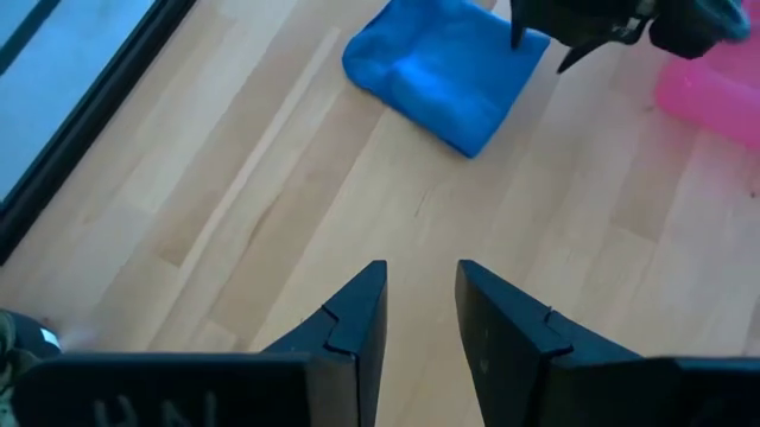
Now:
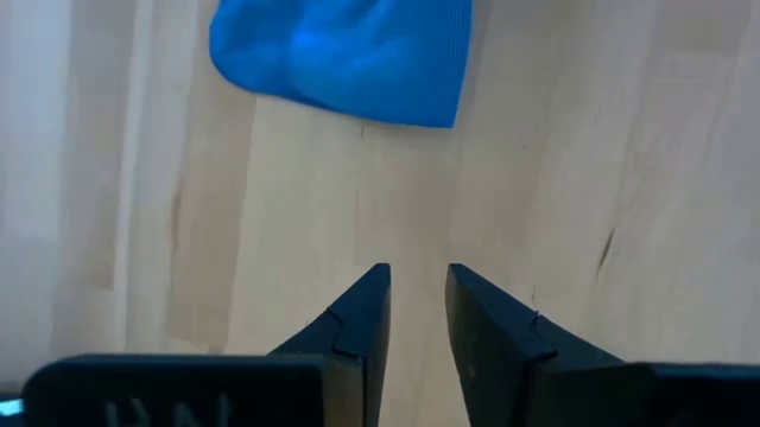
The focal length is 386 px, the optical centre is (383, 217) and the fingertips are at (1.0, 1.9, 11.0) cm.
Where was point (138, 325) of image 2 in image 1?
[184, 306]
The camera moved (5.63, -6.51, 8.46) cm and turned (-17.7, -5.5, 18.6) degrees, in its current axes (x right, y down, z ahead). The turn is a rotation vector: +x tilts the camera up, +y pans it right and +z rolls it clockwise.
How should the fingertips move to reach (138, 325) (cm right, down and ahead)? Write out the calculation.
In image 1: (184, 306)
Lens distortion: small
With the camera's turn undone = (184, 306) rotated by (17.7, 5.5, -18.6) degrees = (252, 234)
Disparity in x = 252 - 138 = 114 px
Pixels from centre = 252 - 383 = -131 px
Depth = (focal length * move right - pixels from centre * move ahead) / disparity = (386 * 5.63 - (-131) * 8.46) / 114 = (2173.18 - (-1108.26)) / 114 = 3281.44 / 114 = 28.8 cm
Right of the camera: about -18.5 cm
Down from the camera: about 8.2 cm
From the fingertips = (right, down, depth) - fingertips = (-18.5, 8.2, 28.8) - (1.0, 1.9, 11.0) = (-19.5, 6.3, 17.8) cm
Between the fingers? no
